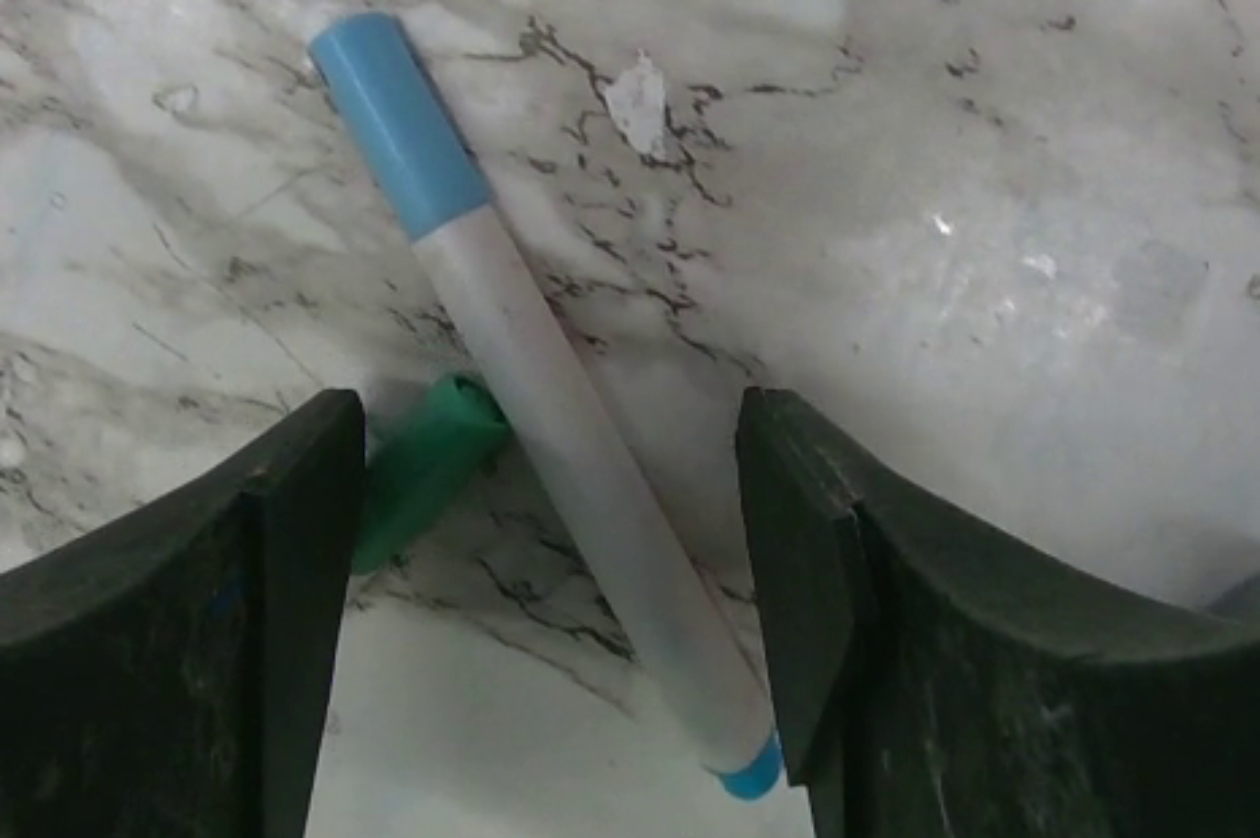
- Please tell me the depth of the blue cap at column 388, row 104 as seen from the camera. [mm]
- The camera is 143 millimeters from the blue cap at column 388, row 104.
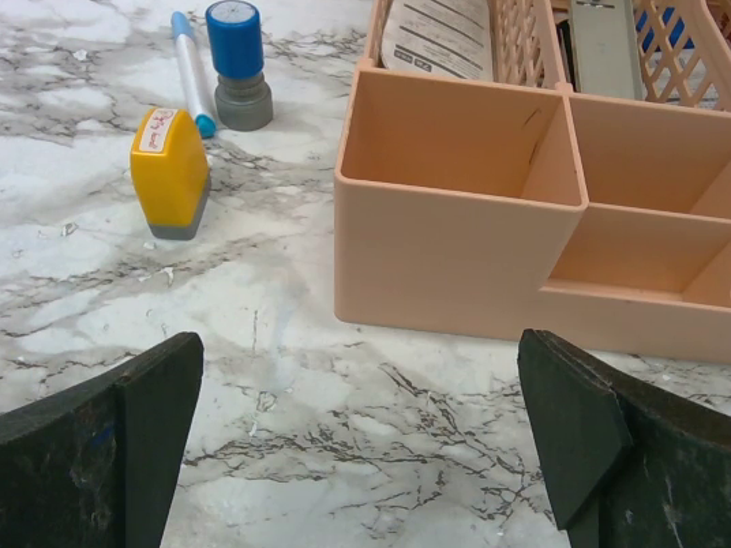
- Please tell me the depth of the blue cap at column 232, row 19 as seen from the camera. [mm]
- The camera is 268 millimeters from the blue cap at column 232, row 19.
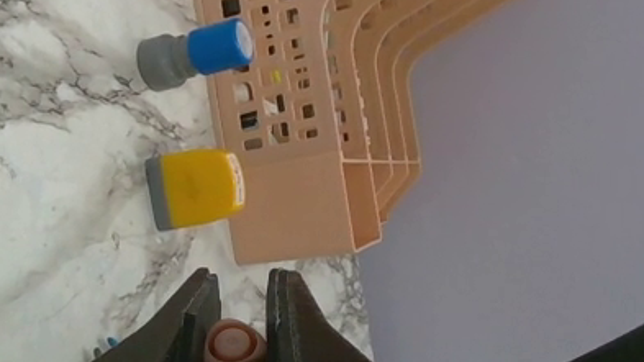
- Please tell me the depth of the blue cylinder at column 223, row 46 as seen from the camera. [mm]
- The camera is 363 millimeters from the blue cylinder at column 223, row 46.
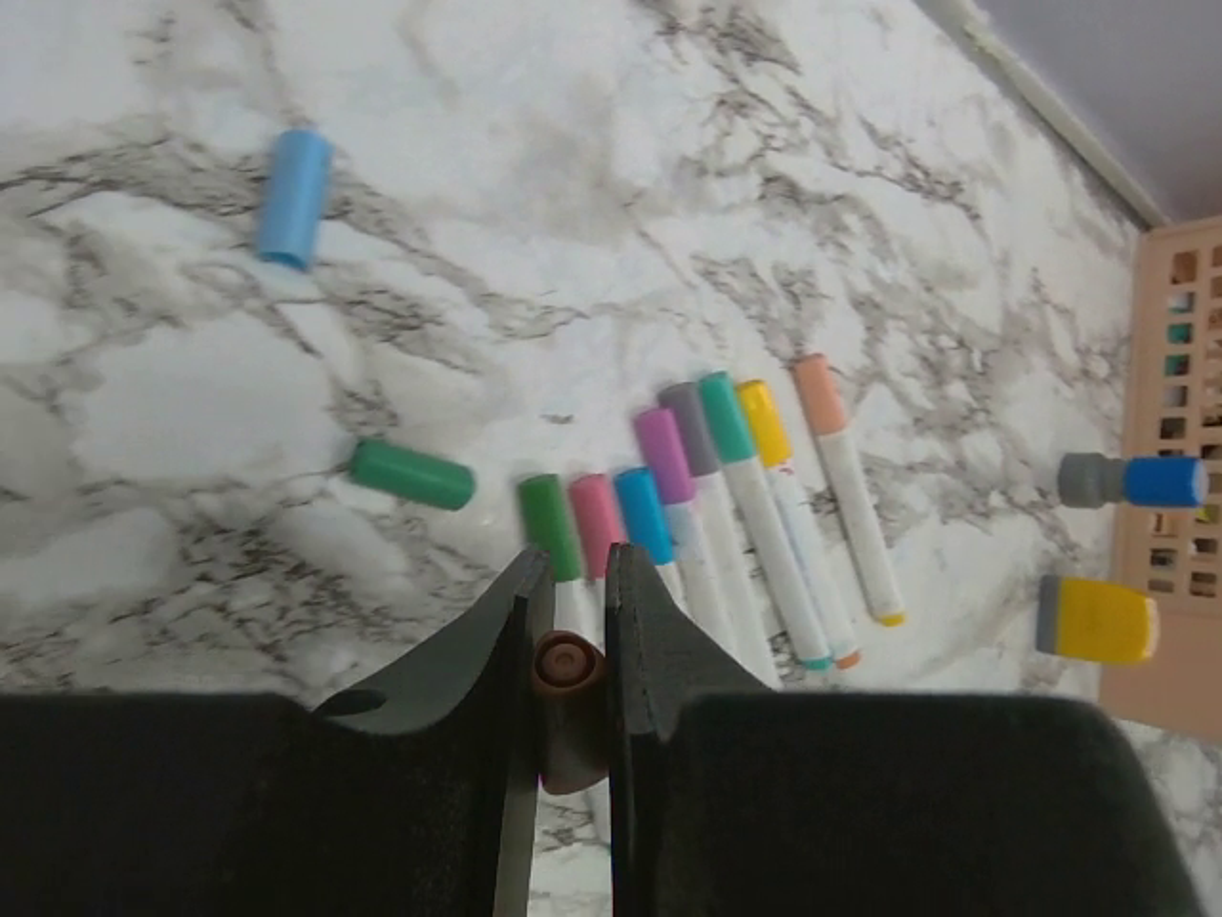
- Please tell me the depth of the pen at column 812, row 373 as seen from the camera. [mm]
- The camera is 285 millimeters from the pen at column 812, row 373.
